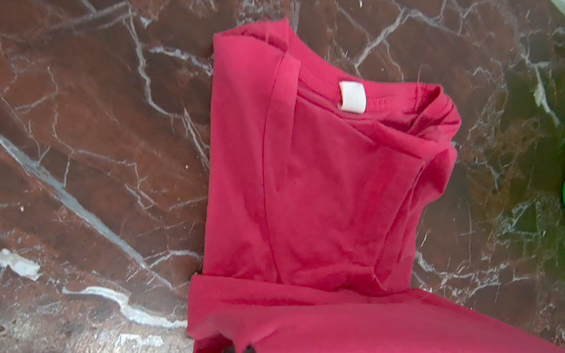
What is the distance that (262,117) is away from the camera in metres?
0.244

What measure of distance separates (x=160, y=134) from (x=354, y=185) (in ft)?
0.589

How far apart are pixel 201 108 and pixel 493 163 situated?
35.0cm

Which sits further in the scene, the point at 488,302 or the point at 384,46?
the point at 488,302

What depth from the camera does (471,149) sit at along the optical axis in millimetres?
376

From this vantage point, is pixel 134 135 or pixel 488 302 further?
pixel 488 302

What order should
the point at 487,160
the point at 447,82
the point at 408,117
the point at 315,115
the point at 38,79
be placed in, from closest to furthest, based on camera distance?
the point at 38,79 < the point at 315,115 < the point at 408,117 < the point at 447,82 < the point at 487,160

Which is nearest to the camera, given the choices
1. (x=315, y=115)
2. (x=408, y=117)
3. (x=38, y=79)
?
(x=38, y=79)

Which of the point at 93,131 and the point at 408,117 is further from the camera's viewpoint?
the point at 408,117

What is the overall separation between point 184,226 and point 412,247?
8.91 inches

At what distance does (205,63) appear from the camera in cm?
23.7

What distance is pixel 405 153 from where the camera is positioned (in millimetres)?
293

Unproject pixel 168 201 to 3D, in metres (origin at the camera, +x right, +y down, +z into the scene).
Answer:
(-0.091, 0.019, 0.224)

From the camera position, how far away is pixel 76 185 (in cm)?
19.4

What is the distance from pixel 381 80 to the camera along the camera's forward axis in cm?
31.6

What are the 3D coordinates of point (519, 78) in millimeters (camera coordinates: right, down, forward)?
(277, -108, 408)

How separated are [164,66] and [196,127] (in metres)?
0.049

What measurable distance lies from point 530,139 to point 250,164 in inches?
14.84

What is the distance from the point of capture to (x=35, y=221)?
18.2cm

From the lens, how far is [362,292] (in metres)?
0.286

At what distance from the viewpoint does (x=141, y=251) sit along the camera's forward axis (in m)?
0.214

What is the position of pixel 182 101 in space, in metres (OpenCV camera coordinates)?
(-0.081, -0.056, 0.229)

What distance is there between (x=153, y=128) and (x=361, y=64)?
204mm
